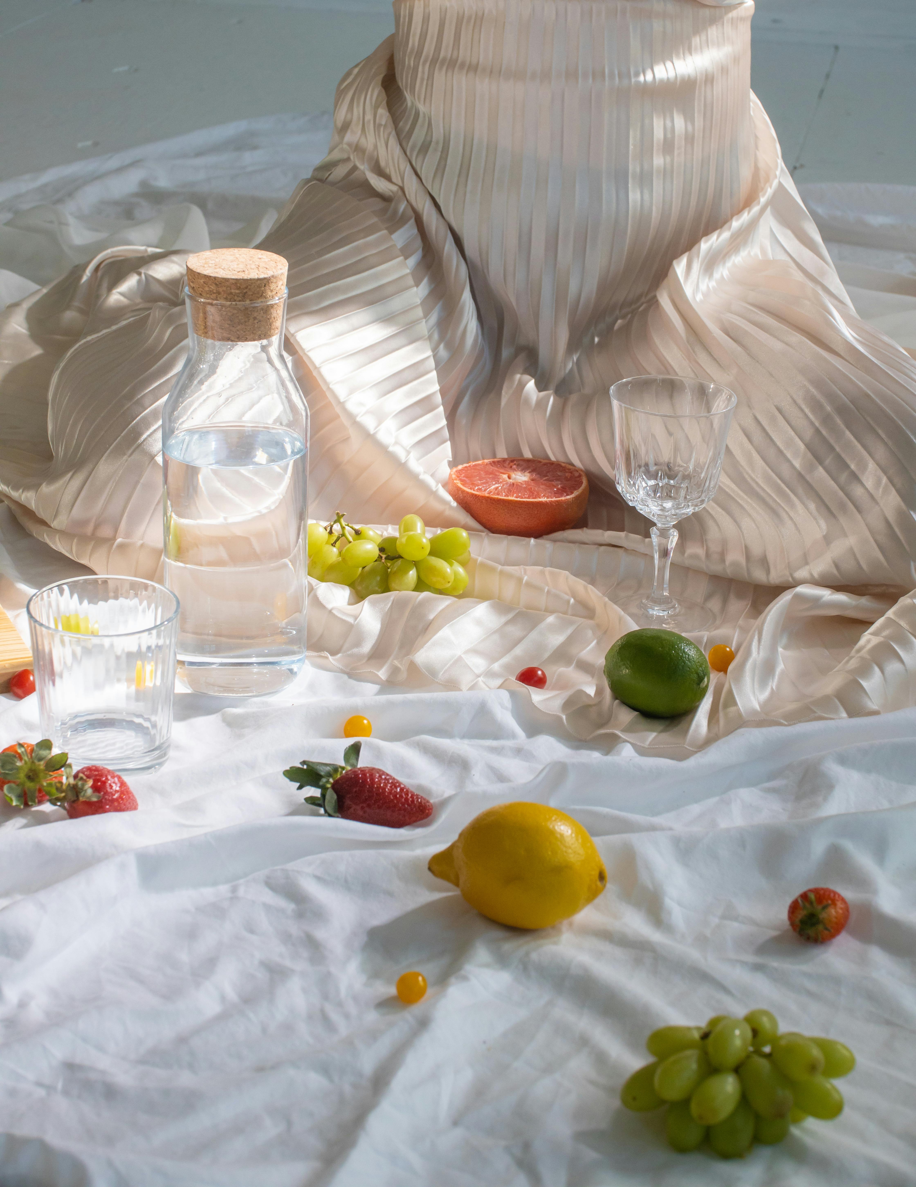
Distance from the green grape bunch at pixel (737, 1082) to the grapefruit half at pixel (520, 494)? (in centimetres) roughly 63.0 cm
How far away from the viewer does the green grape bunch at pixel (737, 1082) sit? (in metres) roughly 0.846 m
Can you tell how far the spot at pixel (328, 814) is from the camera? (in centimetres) roughly 105.9 cm
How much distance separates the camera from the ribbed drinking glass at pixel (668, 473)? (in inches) roughly 49.1 in
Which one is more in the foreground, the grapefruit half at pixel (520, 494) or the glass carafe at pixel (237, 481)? the glass carafe
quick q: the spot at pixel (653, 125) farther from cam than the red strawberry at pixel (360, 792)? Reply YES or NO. YES
